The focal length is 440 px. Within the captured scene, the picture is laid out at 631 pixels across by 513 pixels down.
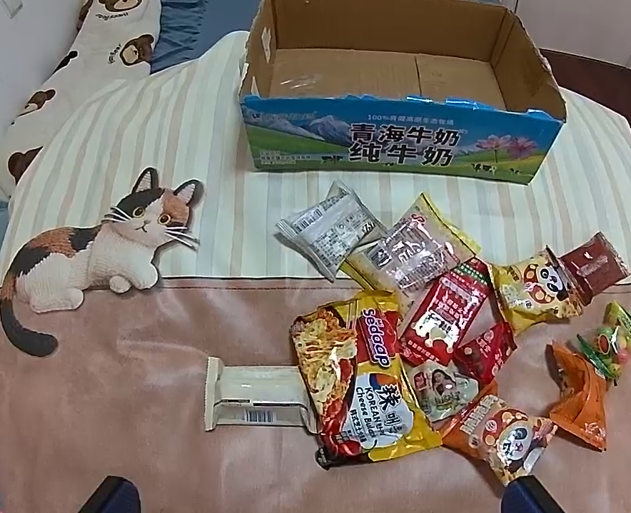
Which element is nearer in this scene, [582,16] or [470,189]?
[470,189]

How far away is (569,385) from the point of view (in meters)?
0.382

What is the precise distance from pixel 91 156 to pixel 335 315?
375 mm

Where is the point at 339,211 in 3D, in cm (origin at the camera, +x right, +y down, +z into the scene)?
(2.4, -4.7, 45.4)

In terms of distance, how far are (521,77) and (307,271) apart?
0.374 metres

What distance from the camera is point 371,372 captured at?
1.287ft

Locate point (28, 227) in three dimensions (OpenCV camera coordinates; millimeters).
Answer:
(-357, -54, 468)

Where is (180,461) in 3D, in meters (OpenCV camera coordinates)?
(-0.132, 0.191, 0.373)

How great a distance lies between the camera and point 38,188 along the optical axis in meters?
0.494

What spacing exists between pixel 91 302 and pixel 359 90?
0.411 m

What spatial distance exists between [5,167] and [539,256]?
1141 mm

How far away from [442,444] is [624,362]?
0.233 metres

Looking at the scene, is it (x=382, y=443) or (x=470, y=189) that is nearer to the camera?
(x=382, y=443)

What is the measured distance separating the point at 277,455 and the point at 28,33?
140.4 centimetres

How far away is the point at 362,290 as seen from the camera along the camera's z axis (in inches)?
17.43

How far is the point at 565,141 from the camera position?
53.4 cm

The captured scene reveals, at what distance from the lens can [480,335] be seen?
41.7 centimetres

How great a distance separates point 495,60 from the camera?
55.8cm

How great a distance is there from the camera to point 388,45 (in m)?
0.571

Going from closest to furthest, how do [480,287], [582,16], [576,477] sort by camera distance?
1. [576,477]
2. [480,287]
3. [582,16]

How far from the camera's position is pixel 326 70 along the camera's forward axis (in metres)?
0.561

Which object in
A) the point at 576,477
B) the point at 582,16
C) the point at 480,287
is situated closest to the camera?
the point at 576,477

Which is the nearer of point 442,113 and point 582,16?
point 442,113
